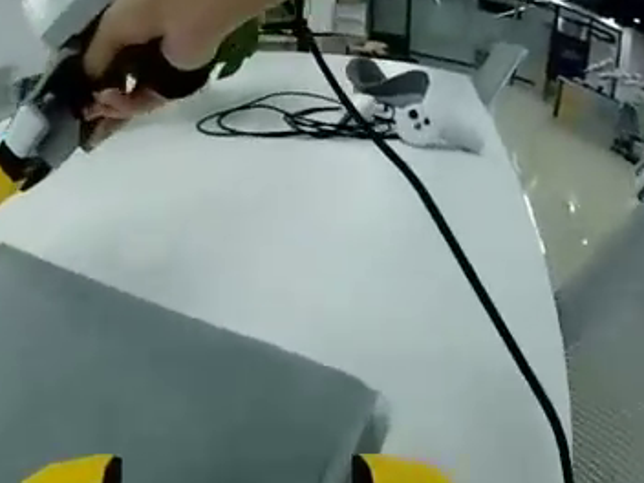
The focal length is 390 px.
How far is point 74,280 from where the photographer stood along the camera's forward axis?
0.789ft

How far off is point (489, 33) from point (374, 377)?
686.4 centimetres

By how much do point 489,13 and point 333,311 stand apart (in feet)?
22.666

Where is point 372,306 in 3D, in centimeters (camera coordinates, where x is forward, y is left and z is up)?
(24.9, -3.3, -4.1)

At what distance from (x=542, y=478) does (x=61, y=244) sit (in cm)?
38.7

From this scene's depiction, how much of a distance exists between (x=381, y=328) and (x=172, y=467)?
0.144m

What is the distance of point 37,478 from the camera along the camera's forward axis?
66 millimetres

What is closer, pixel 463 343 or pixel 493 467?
pixel 493 467

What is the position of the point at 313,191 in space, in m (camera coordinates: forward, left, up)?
(0.384, 0.008, 0.050)

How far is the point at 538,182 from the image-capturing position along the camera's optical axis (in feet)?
9.227

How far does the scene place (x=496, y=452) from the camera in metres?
0.163

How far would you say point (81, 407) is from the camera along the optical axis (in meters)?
0.158

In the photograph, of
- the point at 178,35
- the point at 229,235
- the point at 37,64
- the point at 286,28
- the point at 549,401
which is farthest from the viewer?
the point at 37,64

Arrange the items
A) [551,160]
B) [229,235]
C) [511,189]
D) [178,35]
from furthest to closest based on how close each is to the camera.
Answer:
1. [551,160]
2. [511,189]
3. [229,235]
4. [178,35]

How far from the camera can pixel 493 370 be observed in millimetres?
210

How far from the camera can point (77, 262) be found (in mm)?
261

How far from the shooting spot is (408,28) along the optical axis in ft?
18.576

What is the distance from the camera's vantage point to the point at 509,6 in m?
5.041

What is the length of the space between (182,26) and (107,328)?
180 mm

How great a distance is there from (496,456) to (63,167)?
1.812 feet

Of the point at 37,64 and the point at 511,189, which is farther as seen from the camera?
the point at 37,64

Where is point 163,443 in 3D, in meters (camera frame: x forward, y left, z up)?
(0.151, 0.071, -0.093)

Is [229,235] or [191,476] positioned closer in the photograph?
[191,476]
